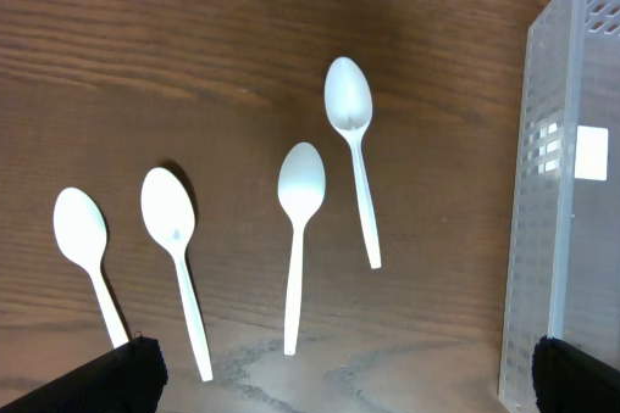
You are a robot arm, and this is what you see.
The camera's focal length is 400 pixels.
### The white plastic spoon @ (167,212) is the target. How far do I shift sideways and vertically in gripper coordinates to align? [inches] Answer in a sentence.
Go 5.3 inches left and 2.2 inches down.

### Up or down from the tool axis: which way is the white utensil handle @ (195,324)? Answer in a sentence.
It's down.

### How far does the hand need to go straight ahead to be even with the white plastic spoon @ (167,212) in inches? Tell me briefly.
Close to 8.1 inches.

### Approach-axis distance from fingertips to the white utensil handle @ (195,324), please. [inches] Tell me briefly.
Approximately 6.7 inches.

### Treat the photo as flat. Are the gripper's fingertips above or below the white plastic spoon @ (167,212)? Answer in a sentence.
The gripper's fingertips appear below the white plastic spoon @ (167,212) in the photo.

